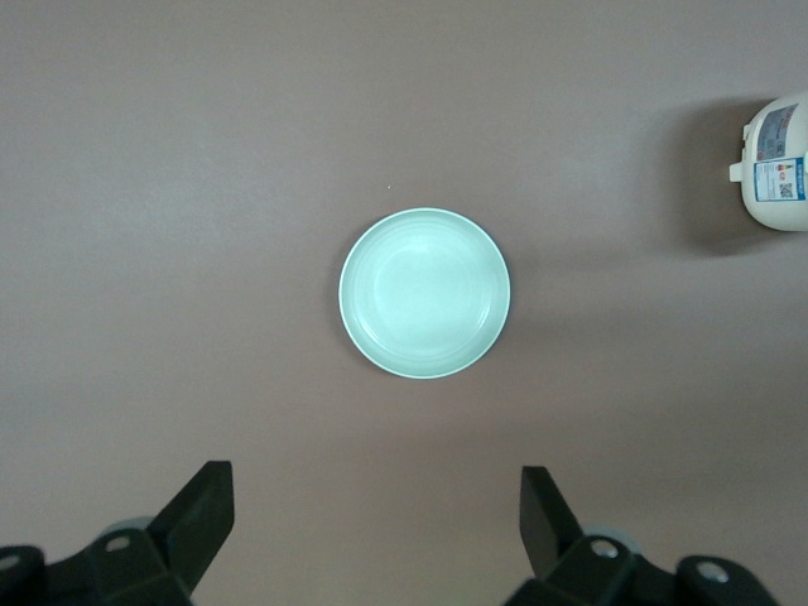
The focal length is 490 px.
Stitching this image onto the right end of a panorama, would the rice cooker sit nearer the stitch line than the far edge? no
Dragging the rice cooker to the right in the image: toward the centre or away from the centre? away from the centre
